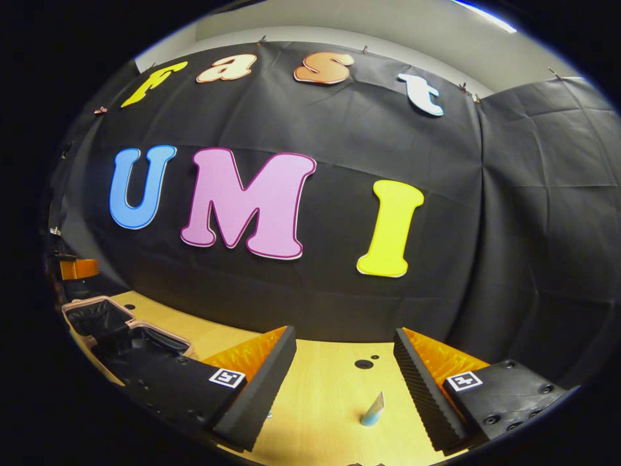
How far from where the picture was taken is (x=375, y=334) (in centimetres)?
59.7

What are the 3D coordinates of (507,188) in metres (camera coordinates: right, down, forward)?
(0.701, -0.200, 0.479)

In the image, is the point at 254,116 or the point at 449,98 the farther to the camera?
the point at 449,98

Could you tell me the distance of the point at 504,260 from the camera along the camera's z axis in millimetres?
457

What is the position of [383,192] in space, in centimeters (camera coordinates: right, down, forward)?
(19.9, -12.8, 53.4)

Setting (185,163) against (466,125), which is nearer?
(185,163)

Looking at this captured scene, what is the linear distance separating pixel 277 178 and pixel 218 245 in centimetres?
26.2

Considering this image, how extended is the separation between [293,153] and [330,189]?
15.2cm

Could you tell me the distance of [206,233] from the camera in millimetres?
531

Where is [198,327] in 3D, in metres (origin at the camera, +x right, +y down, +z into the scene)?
(-0.404, 0.355, 0.573)

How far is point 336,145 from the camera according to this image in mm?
533

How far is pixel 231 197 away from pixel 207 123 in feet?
0.983

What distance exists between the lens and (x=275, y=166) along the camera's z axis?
1.692 ft

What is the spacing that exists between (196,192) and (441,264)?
78.6 centimetres

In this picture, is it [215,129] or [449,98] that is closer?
[215,129]

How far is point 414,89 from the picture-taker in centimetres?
56.1

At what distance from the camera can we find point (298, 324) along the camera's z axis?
1.941 feet

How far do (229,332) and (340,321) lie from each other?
383 mm

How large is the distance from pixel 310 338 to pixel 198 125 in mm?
856

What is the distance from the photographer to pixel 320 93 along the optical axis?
538mm

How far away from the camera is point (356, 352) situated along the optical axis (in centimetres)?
55.0
